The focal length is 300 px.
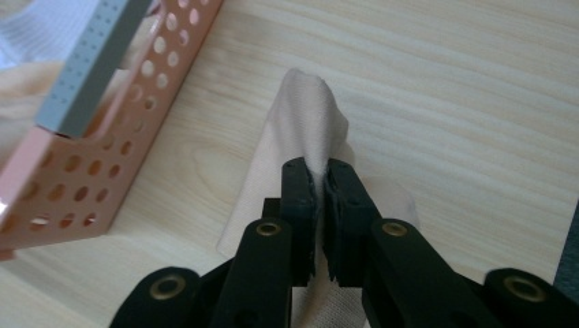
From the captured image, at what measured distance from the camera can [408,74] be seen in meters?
0.182

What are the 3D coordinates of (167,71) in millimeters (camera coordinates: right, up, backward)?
(-72, 54, -175)

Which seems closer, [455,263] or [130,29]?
[130,29]

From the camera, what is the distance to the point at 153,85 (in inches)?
6.62

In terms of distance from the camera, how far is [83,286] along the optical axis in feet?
0.609

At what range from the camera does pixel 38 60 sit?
0.183 meters

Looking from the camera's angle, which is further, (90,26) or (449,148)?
(449,148)

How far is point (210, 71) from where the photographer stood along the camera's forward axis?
0.198 m

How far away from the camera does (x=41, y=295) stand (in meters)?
0.188

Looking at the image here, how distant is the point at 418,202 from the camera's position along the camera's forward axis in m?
0.169

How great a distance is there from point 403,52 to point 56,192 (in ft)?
0.660

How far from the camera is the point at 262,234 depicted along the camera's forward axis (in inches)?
2.73

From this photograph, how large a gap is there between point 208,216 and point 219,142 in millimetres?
47

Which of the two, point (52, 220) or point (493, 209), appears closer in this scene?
point (52, 220)

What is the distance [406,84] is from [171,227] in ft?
0.557

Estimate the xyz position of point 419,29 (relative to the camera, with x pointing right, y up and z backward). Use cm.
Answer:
(8.3, 8.5, -18.6)

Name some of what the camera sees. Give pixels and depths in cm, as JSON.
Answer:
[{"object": "beige cloth", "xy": [305, 123], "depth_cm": 11.9}, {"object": "grey strip", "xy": [92, 70], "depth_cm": 11.3}]

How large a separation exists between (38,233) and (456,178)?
0.213 metres
